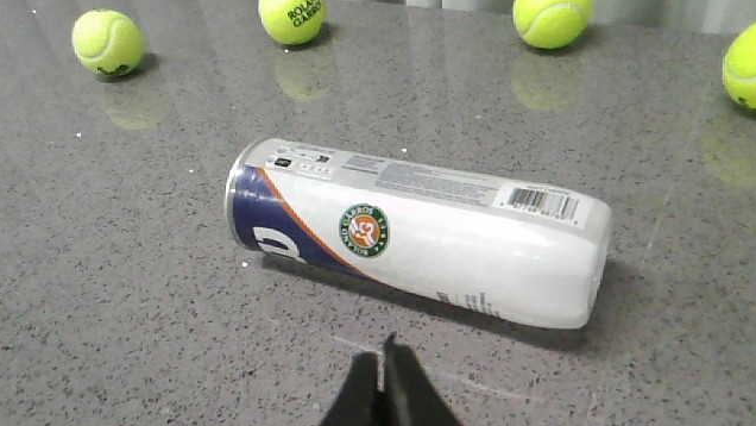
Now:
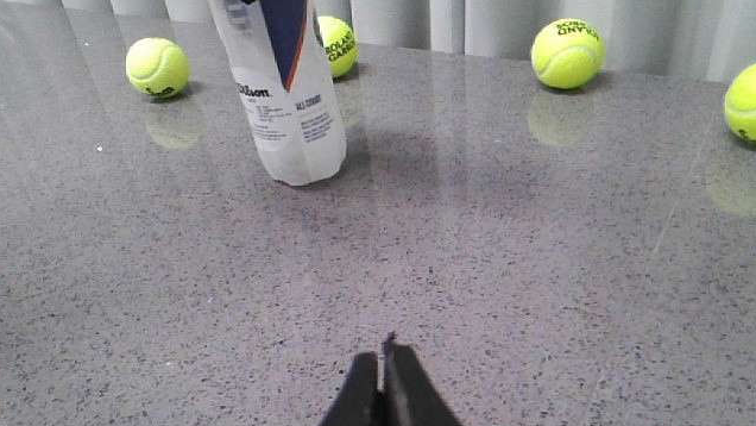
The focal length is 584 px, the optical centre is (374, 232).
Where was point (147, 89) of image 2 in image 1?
[99, 69]
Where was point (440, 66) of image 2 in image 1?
[416, 23]
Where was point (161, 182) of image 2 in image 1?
[118, 180]
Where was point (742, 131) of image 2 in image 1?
[741, 99]
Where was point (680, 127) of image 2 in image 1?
[674, 92]
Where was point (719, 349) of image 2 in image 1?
[718, 364]
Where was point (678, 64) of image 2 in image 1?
[671, 15]
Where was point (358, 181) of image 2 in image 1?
hidden
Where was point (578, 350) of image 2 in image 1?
[567, 371]
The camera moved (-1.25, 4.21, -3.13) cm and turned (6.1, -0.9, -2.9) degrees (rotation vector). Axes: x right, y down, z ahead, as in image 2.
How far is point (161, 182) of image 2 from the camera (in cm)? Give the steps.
Same point in image 1: (118, 180)
Lens distortion: small
With the camera's turn undone = (118, 180) rotated by (-6.1, 0.9, 2.9) degrees = (131, 230)
Parallax in y = 230 − 182 = 48 px
Pixels from centre = 230 − 232 = -2 px
Depth = (focal length × move down − pixels from centre × move ahead) ÷ parallax = (584 × 4.21 − (-2) × (-3.13)) ÷ 48 = (2458.64 − 6.26) ÷ 48 = 2452.38 ÷ 48 = 51.1 cm
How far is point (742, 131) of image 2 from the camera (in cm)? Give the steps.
Same point in image 1: (741, 99)
Lens distortion: small
With the camera's turn undone = (741, 99) rotated by (-6.1, 0.9, 2.9) degrees = (752, 181)
Parallax in y = 181 − 131 = 50 px
Pixels from centre = 181 − 232 = -51 px
Depth = (focal length × move down − pixels from centre × move ahead) ÷ parallax = (584 × 4.21 − (-51) × (-3.13)) ÷ 50 = (2458.64 − 159.63) ÷ 50 = 2299.01 ÷ 50 = 46.0 cm
